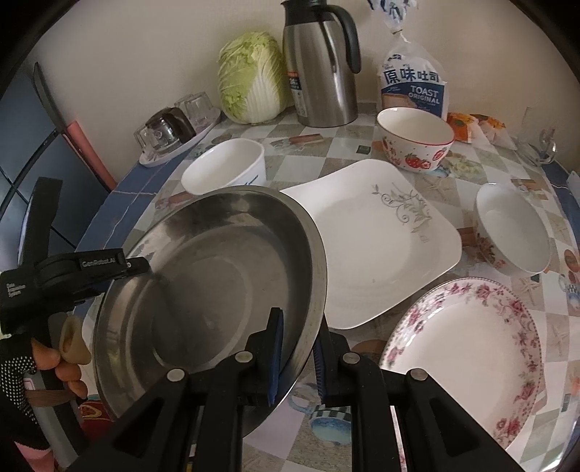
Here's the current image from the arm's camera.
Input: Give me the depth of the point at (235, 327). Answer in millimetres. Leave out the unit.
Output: 146
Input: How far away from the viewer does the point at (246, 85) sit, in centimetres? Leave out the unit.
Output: 32.4
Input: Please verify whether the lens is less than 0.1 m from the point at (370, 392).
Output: Yes.
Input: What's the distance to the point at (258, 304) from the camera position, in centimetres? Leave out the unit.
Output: 15.0
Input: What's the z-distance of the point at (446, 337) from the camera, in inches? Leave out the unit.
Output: 6.0
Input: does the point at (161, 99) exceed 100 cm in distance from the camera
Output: No.
